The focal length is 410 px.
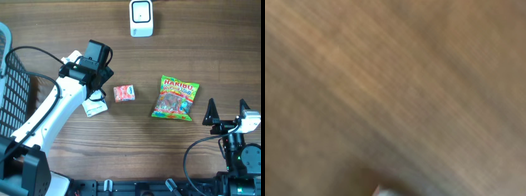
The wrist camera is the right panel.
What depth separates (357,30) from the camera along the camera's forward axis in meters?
0.213

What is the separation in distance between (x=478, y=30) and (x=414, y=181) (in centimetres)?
9.2

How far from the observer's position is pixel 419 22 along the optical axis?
22.5 cm

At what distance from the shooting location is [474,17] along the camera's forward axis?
0.235 meters

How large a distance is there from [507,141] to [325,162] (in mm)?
109

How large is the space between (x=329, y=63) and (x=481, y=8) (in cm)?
9.3

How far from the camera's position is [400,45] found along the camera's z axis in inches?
8.75

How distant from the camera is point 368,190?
226 mm

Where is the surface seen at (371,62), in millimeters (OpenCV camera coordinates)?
(-14, -19, 217)

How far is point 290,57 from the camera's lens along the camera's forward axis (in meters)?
0.203

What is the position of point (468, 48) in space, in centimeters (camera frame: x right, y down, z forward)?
(4.0, -2.8, 23.7)

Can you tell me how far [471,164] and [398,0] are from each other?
0.337ft

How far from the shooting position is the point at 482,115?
9.62 inches

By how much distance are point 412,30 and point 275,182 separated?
0.357 feet

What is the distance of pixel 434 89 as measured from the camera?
0.232 m

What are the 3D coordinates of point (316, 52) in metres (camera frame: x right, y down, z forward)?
(-0.041, -0.024, 0.207)

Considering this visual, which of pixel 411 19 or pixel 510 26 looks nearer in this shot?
pixel 411 19

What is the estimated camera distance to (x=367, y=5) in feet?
0.700
